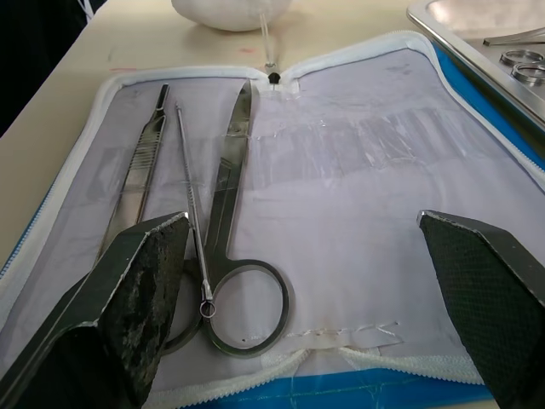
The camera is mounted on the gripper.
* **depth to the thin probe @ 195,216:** 11.2 cm.
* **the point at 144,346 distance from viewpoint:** 6.6 cm.
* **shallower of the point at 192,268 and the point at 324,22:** The point at 192,268.
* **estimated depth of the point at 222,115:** 15.1 cm.
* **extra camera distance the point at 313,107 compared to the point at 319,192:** 3.8 cm.
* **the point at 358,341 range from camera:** 8.2 cm.
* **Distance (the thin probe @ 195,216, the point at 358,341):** 6.3 cm.
